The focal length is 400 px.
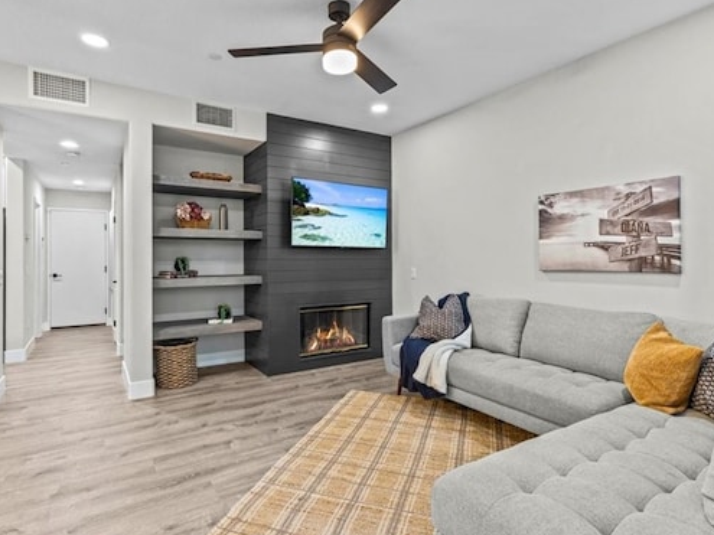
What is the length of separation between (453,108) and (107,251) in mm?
6631

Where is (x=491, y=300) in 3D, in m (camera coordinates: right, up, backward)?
(1.16, -0.29, -3.57)

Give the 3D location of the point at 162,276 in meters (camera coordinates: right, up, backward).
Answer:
(-1.99, -0.09, -4.03)

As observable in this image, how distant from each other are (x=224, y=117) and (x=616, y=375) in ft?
12.9

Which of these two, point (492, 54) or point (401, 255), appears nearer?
point (492, 54)

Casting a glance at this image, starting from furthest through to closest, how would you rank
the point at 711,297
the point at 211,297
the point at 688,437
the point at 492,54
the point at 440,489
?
the point at 211,297 → the point at 492,54 → the point at 711,297 → the point at 688,437 → the point at 440,489

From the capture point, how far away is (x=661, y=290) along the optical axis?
280 centimetres

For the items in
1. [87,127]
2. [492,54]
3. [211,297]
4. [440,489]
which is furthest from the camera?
[211,297]

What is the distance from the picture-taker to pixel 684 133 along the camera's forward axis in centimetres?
268

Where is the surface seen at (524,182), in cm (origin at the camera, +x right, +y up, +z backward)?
(147, 75, -362)

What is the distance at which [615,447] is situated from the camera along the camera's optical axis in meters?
1.73

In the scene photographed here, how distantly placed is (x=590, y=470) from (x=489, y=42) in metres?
2.73

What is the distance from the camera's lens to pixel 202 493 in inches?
84.2

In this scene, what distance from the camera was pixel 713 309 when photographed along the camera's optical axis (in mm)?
2565

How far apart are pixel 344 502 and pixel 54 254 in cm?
739

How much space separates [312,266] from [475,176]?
1.95 meters

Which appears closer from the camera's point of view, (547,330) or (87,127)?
(547,330)

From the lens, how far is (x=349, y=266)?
15.7ft

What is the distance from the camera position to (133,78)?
3.34 metres

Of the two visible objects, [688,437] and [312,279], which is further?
[312,279]

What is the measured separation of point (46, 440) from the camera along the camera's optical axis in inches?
108

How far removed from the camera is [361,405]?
338 cm

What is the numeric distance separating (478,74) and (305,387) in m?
3.20
